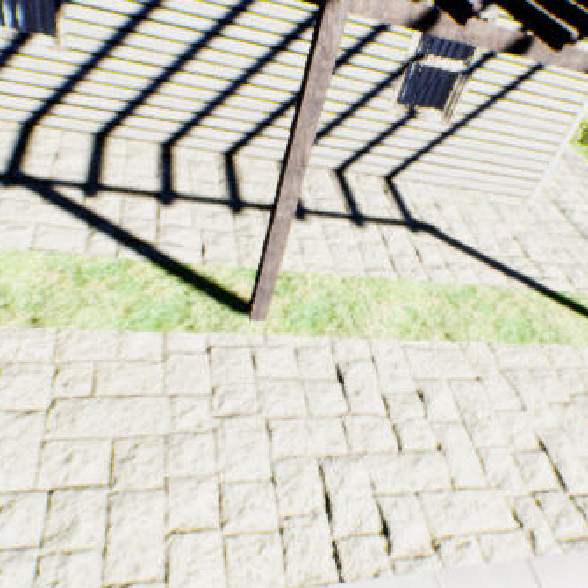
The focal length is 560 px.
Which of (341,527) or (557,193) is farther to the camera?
(557,193)

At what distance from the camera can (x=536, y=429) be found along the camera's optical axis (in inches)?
207

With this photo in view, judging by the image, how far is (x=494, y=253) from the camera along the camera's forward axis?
7.58 m

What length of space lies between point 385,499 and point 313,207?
13.4ft

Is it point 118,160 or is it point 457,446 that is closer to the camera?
point 457,446

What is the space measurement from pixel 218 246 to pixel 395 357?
229 centimetres

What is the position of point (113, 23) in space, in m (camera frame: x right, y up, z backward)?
(-1.97, 3.01, -6.60)

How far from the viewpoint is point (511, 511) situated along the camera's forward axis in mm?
4507

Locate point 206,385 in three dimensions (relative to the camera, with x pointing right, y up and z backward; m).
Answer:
(-0.71, -0.78, -4.85)

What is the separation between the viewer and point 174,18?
664 centimetres

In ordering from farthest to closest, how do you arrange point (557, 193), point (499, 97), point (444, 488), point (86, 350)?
point (557, 193) → point (499, 97) → point (86, 350) → point (444, 488)

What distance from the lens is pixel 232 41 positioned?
688 centimetres

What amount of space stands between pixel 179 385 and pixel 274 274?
1281 mm

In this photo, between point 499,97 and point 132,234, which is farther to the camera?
point 499,97

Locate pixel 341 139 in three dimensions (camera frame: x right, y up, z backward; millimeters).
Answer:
(711, 2171, -7953)

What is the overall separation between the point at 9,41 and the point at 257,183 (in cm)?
307

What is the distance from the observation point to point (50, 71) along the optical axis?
6865 millimetres

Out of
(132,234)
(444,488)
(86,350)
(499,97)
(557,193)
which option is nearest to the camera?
(444,488)

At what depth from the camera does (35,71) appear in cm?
685

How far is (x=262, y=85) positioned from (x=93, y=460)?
5061 millimetres

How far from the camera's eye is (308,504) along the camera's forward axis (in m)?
4.21

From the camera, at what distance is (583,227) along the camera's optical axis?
8.88 meters

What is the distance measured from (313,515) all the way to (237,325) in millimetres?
1997
